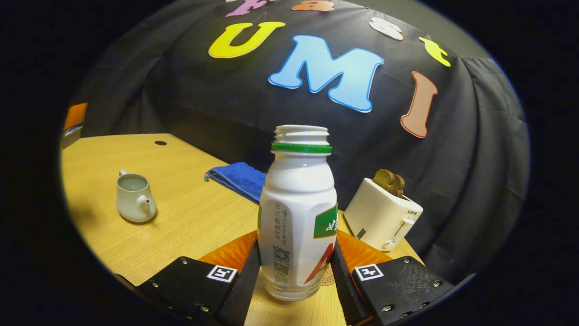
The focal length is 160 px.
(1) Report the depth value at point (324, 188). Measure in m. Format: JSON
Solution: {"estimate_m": 0.087}
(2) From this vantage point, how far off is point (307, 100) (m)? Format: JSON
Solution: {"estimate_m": 0.463}
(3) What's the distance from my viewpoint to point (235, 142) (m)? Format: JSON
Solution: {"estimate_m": 0.547}
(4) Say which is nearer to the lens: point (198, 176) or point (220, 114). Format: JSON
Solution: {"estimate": "point (198, 176)"}
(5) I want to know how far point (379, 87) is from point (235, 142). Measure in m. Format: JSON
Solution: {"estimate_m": 0.564}
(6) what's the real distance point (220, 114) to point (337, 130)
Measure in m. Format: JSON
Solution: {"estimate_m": 0.427}
